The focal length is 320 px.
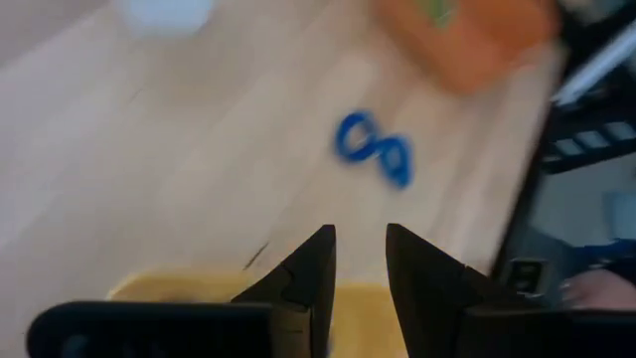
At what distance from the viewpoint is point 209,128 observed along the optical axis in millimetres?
288

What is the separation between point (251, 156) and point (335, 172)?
84 mm

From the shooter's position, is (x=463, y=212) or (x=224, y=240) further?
(x=463, y=212)

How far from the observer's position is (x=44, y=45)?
0.26 meters

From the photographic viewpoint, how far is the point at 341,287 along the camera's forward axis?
290 mm

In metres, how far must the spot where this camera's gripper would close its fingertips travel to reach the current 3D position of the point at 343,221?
0.20

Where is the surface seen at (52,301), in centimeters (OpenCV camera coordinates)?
(-18.6, 8.2, 22.0)

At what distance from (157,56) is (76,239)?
167 millimetres

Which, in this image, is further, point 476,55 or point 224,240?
point 476,55

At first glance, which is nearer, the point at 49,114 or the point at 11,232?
the point at 11,232

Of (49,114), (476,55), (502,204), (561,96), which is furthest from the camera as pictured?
(561,96)

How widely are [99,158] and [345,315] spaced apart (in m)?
0.24

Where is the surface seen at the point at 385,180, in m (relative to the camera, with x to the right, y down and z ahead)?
(0.069, -0.003, 0.343)

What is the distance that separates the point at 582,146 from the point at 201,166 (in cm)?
71.7

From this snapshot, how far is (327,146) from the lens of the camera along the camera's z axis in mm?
327

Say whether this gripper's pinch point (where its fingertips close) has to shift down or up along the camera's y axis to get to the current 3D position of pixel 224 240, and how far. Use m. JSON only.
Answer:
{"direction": "down", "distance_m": 0.029}

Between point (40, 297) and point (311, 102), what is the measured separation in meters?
0.27

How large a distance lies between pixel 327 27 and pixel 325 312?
35.9 cm

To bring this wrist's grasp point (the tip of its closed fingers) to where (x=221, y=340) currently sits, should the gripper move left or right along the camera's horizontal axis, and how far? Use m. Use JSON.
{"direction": "left", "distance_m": 0.021}

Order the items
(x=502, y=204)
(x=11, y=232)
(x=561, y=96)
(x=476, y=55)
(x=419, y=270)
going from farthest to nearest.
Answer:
(x=561, y=96) → (x=476, y=55) → (x=502, y=204) → (x=11, y=232) → (x=419, y=270)

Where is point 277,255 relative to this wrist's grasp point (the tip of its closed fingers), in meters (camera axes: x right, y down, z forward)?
(-0.048, 0.044, 0.174)

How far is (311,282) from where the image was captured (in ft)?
0.21

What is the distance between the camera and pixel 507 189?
40.9cm

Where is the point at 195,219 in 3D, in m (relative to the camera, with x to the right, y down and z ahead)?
(-0.104, 0.030, 0.266)

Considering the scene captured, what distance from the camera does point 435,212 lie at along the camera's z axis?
0.36 metres

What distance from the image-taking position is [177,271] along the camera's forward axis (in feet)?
0.83

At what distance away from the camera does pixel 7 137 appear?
0.23 metres
